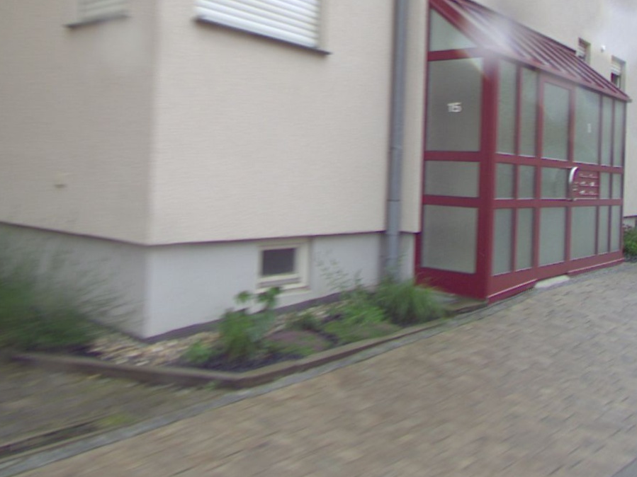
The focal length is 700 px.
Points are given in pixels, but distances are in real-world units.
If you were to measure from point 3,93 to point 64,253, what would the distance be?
155cm

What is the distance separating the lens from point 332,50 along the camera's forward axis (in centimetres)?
610

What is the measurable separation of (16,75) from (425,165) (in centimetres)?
389

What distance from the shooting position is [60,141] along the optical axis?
5201mm

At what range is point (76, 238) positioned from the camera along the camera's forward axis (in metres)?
5.20

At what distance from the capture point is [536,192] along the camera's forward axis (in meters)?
7.54

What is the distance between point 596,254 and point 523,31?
9.46ft

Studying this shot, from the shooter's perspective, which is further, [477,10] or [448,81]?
[477,10]

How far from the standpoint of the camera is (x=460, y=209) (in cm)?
689

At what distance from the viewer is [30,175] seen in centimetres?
548

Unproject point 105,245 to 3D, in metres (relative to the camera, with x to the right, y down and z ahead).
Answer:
(-1.55, 0.06, 5.00)

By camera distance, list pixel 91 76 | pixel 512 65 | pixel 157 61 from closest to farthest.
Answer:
pixel 157 61 < pixel 91 76 < pixel 512 65

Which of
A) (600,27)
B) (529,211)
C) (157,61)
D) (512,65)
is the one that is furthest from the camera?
(600,27)

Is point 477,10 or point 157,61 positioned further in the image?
point 477,10

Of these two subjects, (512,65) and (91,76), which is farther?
(512,65)

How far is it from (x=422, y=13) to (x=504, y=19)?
1746 millimetres

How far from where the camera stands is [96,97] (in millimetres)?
4898

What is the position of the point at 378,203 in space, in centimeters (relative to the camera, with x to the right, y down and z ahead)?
(55, -33, 690)

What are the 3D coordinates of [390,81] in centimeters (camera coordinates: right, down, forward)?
(69, -147, 689)

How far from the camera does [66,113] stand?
16.9ft

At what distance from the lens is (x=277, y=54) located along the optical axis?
550 cm

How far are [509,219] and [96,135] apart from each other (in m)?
4.05

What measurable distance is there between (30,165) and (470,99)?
4.01 metres
